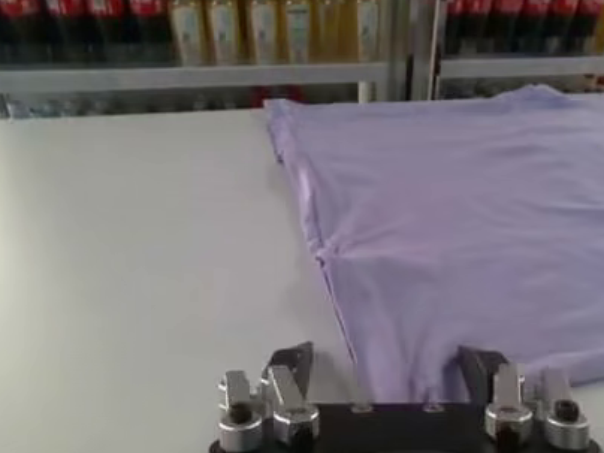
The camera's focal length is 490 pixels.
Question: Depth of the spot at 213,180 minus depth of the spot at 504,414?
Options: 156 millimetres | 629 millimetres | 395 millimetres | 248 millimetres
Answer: 248 millimetres

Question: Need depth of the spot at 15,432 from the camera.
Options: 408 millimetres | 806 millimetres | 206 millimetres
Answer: 206 millimetres

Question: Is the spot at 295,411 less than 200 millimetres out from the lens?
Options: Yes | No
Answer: Yes

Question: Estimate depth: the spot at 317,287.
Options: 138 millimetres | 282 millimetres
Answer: 282 millimetres

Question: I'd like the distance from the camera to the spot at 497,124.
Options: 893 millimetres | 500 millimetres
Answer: 500 millimetres

